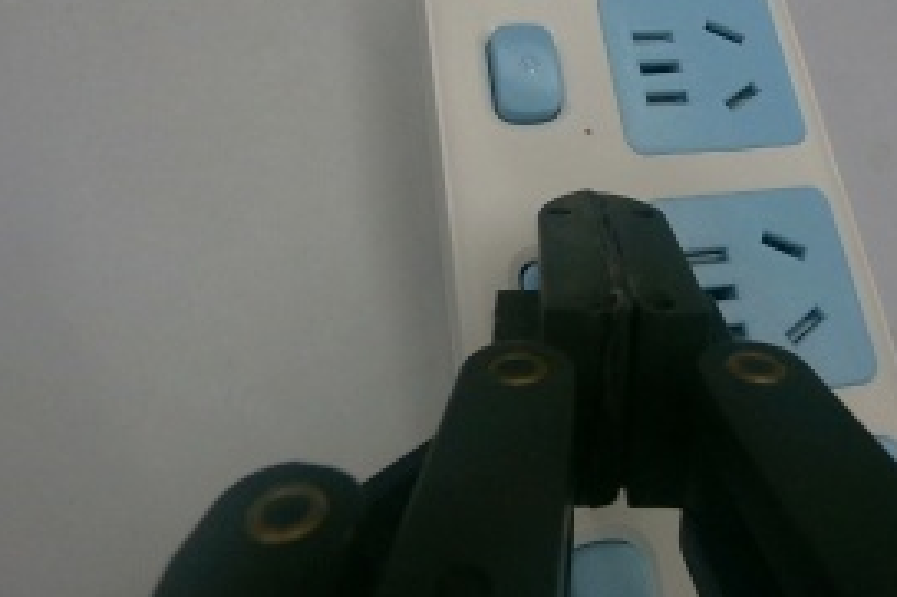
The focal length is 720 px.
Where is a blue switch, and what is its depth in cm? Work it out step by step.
Location: (522, 61)
Endpoints: (489, 74), (558, 74)
Size in pixels = 558 - 489 = 69 px
Physical size ≈ 1.2 cm
Distance from the camera = focal length * physical size / size in pixels = 720 * 1.2 / 69 = 12.5 cm
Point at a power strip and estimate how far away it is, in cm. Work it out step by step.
Location: (624, 87)
Endpoints: (442, 191), (833, 158)
Size in pixels = sqrt((833 - 442)^2 + (191 - 158)^2) = 392 px
Physical size ≈ 6.9 cm
Distance from the camera = focal length * physical size / size in pixels = 720 * 6.9 / 392 = 12.7 cm
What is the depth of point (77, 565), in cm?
11.4
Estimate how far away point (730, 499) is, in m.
0.064
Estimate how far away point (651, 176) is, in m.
0.120
